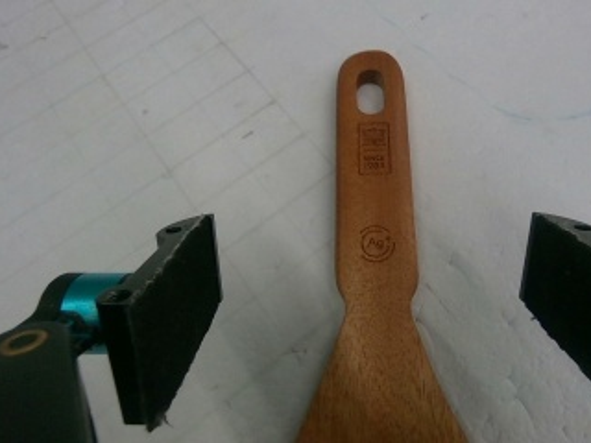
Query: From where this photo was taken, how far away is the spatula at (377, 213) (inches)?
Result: About 4.8 inches.
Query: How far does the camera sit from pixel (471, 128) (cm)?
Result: Roughly 14.0 centimetres.
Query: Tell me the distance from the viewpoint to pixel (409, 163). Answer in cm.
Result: That's 13.0 centimetres.
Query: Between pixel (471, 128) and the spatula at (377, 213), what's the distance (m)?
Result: ~0.052 metres
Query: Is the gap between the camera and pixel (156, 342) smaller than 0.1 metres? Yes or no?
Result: Yes.
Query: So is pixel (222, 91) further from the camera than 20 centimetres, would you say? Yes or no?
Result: No.
